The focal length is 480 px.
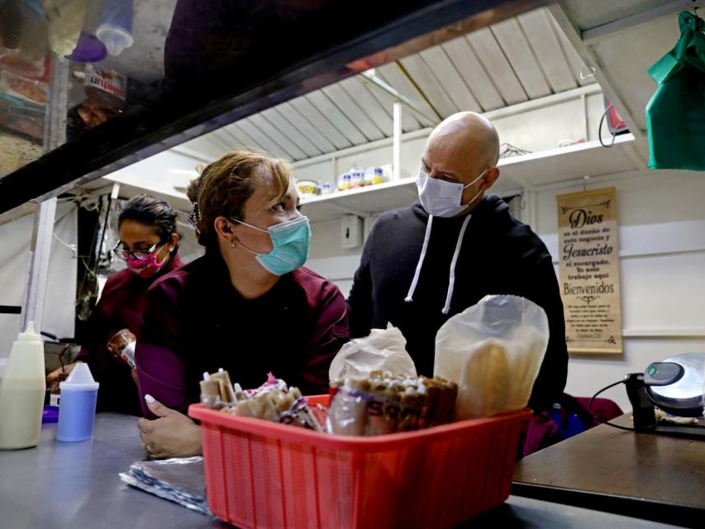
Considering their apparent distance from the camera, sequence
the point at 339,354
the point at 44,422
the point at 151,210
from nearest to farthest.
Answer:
the point at 339,354
the point at 44,422
the point at 151,210

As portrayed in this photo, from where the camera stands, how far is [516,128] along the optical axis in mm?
2890

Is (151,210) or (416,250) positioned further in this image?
(151,210)

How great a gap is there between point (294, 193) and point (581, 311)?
1954 mm

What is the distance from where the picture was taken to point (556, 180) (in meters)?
2.68

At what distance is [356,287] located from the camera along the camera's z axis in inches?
65.9

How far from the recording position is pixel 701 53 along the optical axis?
48.3 inches

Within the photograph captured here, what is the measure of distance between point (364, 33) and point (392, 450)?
1.25 ft

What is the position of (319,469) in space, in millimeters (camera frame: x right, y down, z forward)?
(-32, 202, 469)

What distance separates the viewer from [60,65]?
60cm

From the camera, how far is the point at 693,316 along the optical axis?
229 centimetres

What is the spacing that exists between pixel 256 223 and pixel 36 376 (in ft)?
1.84

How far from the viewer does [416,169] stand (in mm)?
3325

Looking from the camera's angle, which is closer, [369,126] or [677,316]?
[677,316]

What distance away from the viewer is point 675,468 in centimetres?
93

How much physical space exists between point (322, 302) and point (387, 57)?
849mm

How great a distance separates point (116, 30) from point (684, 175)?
2670 millimetres

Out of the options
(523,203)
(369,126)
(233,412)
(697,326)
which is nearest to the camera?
(233,412)

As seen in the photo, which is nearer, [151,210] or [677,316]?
[151,210]

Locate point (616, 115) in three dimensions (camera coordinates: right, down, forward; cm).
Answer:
(118, -67, 213)

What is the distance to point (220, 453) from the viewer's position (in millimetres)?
568

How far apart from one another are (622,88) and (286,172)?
1.30 metres

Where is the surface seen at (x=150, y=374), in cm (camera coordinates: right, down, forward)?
(-43, 23, 102)
